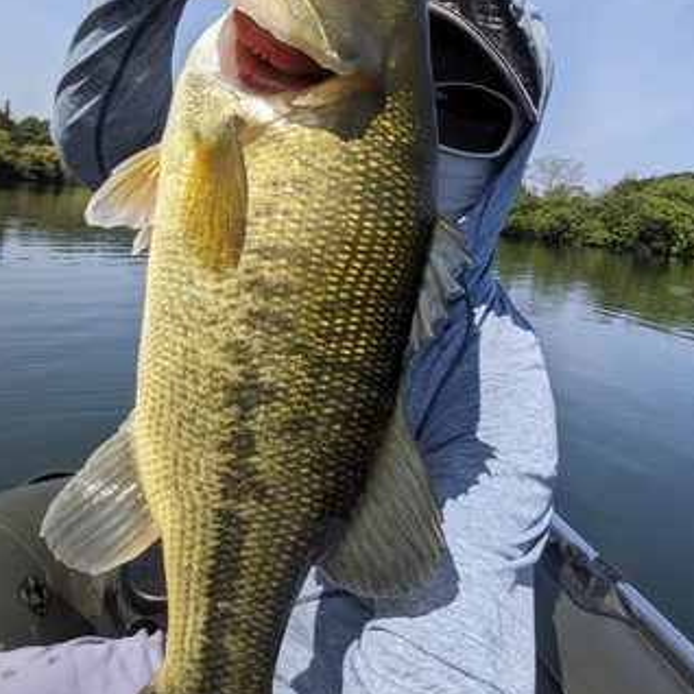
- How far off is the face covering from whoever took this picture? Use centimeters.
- around 81 cm
